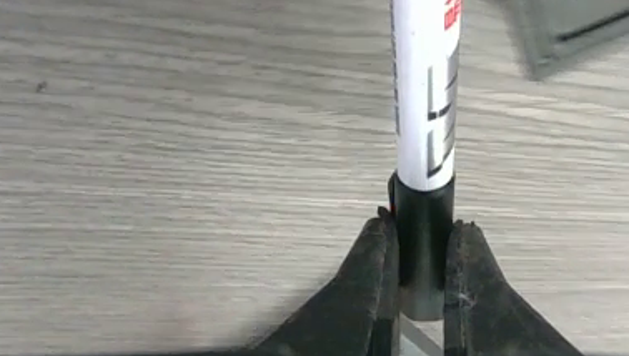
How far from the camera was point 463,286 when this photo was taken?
102 millimetres

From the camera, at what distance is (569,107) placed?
18.3 cm

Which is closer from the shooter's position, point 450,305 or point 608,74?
point 450,305

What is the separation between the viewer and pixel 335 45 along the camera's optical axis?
0.168m

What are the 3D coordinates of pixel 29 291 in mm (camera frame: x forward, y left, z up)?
(210, 76, -31)

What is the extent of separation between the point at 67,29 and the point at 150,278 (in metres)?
0.076

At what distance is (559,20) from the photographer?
0.473ft

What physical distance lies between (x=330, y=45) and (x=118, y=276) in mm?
90

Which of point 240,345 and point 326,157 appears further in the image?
point 240,345

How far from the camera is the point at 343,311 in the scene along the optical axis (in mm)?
95

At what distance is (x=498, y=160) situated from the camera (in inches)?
7.54

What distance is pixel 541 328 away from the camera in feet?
0.289

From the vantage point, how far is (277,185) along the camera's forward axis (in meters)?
0.192

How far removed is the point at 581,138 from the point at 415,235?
0.085 metres

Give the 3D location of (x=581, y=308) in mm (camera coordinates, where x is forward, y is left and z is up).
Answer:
(233, -90, -44)

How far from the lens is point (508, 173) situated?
0.195 meters

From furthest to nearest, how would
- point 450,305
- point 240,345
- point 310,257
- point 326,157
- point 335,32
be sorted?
point 240,345 > point 310,257 > point 326,157 > point 335,32 > point 450,305

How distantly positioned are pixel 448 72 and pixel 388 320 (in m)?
0.039

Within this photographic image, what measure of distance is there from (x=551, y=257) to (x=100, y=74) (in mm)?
138

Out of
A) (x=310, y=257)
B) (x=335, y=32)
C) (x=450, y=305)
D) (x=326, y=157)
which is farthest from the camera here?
(x=310, y=257)

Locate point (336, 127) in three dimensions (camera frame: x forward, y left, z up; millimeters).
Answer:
(182, -6, 13)

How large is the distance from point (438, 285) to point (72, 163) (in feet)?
0.369

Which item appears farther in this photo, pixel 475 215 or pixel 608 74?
pixel 475 215
